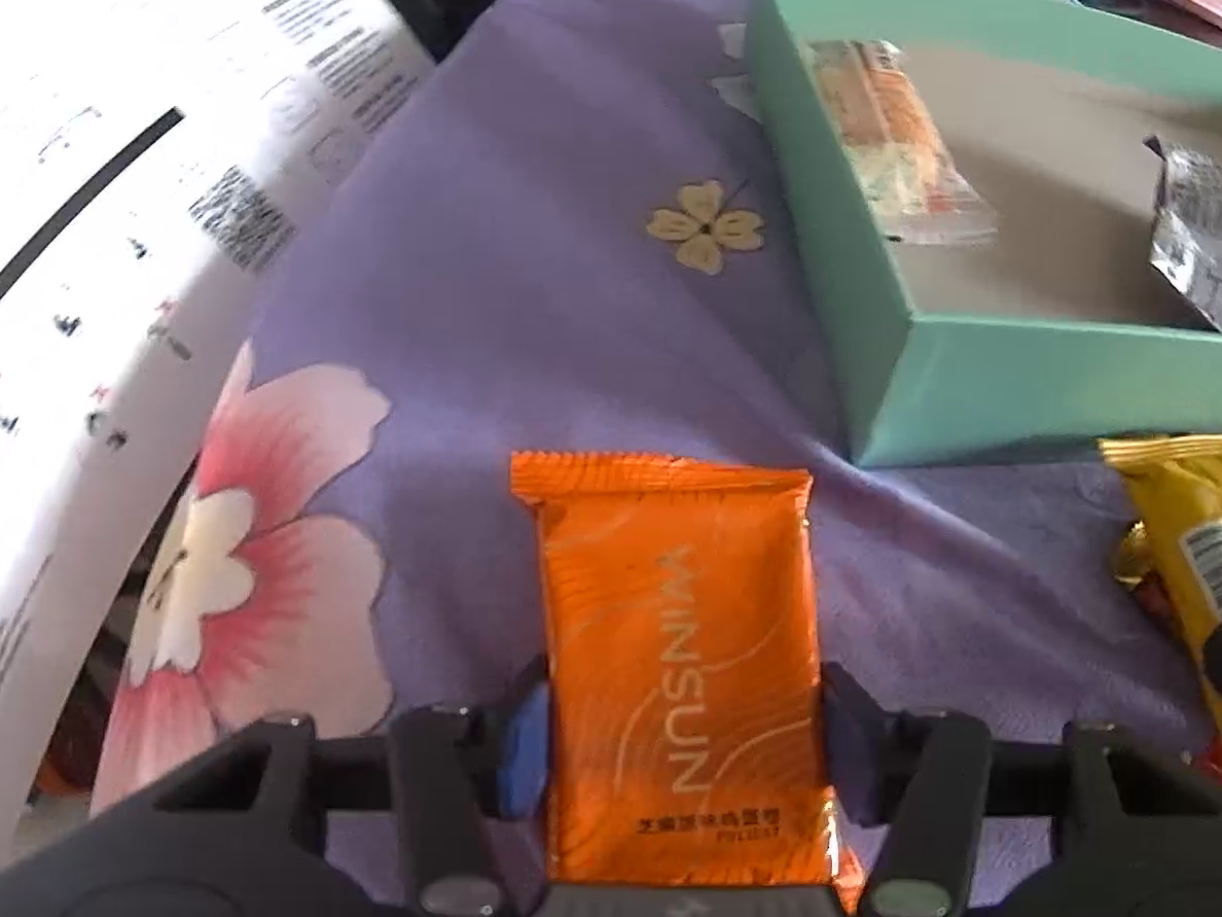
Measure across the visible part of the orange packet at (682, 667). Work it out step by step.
True span ≈ 5.1 cm
Edge pixels: (550, 677), (818, 657)
Span in pixels = √((818 - 550)² + (677 - 657)²) = 269 px
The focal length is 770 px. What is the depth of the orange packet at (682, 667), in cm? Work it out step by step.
Distance = focal length × true span / span in pixels = 770 × 5.1 / 269 = 14.6 cm
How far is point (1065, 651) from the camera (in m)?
0.178
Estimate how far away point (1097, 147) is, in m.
0.309
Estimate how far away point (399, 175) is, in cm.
27.0
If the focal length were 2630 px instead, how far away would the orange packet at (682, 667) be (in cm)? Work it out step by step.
Distance = focal length × true span / span in pixels = 2630 × 5.1 / 269 = 49.9 cm
